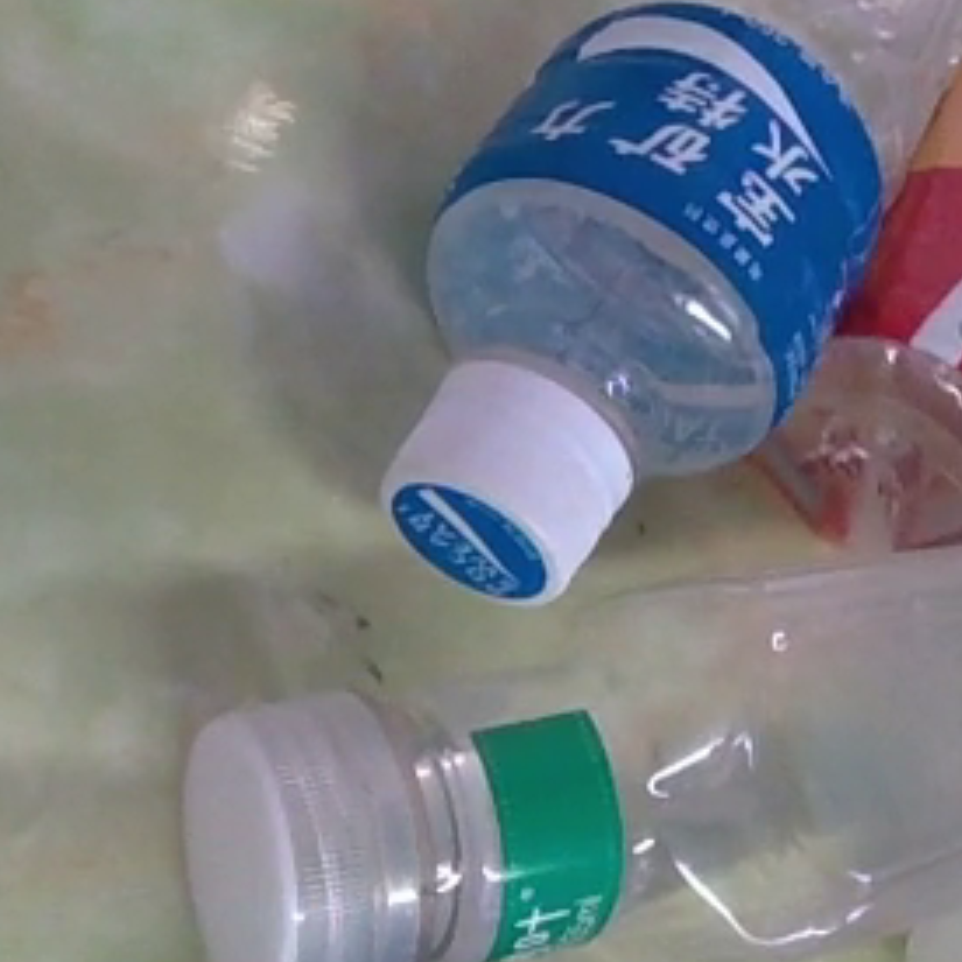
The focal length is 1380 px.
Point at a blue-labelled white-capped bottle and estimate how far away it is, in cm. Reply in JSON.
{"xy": [648, 253], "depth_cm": 19.1}
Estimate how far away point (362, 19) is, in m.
0.24
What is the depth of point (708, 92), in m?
0.20
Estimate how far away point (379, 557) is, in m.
0.22
